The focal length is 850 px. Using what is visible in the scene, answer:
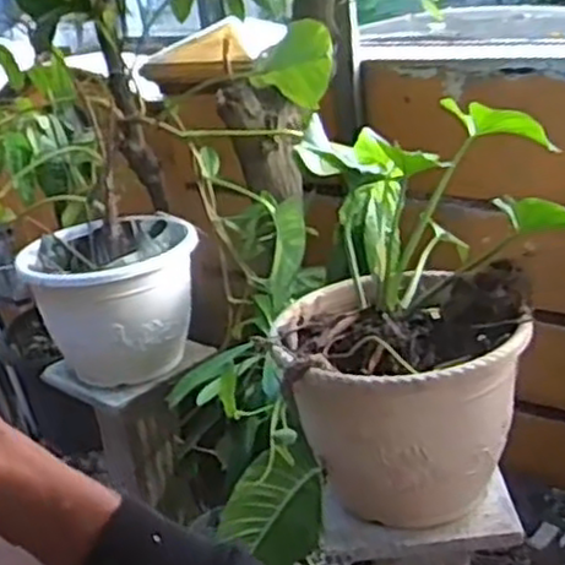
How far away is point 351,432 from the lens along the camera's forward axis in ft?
3.955

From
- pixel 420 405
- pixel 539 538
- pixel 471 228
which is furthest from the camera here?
pixel 471 228

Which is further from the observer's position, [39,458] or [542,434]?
[542,434]

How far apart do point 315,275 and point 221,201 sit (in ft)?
0.930

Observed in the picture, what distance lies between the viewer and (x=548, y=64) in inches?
75.12

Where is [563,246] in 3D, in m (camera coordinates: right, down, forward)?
(0.664, -0.084, 2.003)

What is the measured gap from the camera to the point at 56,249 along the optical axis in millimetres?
1887

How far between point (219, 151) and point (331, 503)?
1008 mm

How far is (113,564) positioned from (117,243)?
1571 mm

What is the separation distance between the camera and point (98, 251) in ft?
6.399

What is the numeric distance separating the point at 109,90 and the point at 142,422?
77.3cm

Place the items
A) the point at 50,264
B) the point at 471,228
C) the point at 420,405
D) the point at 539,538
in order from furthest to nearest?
the point at 471,228, the point at 50,264, the point at 539,538, the point at 420,405

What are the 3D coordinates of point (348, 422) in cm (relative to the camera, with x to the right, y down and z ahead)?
(9.4, 19.8, 119.7)

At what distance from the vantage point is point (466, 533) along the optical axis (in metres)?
1.247

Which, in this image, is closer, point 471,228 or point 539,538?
point 539,538

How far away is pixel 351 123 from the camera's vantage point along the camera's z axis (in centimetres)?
216.4

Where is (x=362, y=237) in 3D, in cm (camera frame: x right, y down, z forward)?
(14.7, -8.3, 157.2)

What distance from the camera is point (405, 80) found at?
205.4 centimetres

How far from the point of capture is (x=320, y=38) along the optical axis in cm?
167.3

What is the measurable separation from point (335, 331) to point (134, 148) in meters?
0.973

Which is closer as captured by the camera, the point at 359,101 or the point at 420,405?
the point at 420,405

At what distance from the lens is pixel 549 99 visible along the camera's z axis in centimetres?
197.5

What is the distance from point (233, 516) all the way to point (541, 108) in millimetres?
1175
